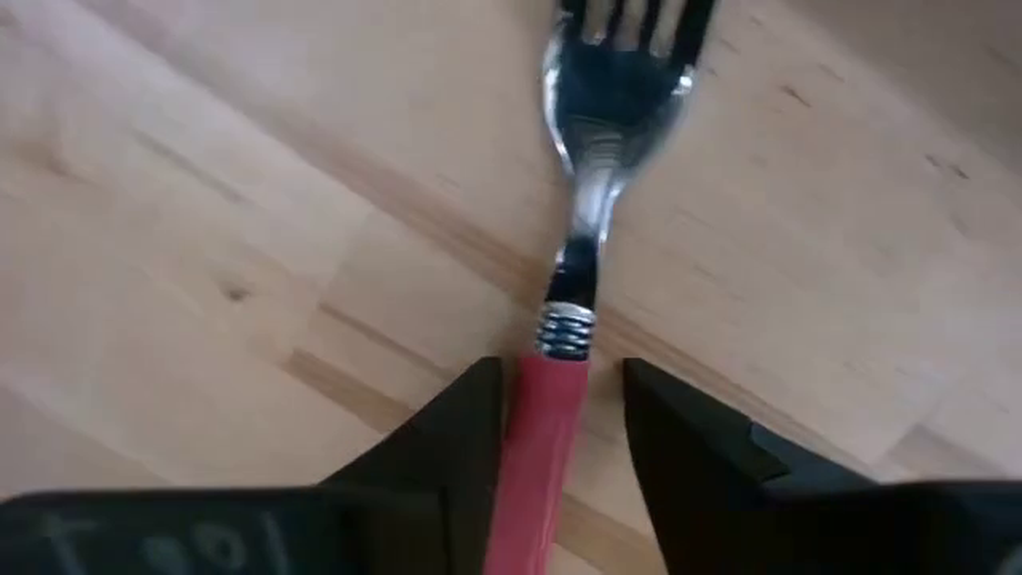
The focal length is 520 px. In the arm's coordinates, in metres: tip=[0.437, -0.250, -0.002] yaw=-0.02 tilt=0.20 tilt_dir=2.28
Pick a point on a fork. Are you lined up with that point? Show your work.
Fork: at (615, 90)
Where the gripper would land: (570, 376)
Gap right in the picture ≈ 0.007 m
Gap up in the picture ≈ 0.055 m
Picture right, in the arm's axes = (cos(yaw), sin(yaw)) = (cos(-0.02), sin(-0.02)) = (1.000, -0.020)
Picture up, in the arm's axes = (-sin(yaw), cos(yaw)) = (0.020, 1.000)
Move = gap right × picture right + gap up × picture up = 0.007 × (1.000, -0.020) + 0.055 × (0.020, 1.000) = (0.008, 0.055) m
Goal = tip + move = (0.437, -0.250) + (0.008, 0.055) = (0.445, -0.195) m
Length of the move = √(0.008² + 0.055²) = 0.056 m
Lined up (within 0.02 m)? 0.056 ≥ 0.02, so no
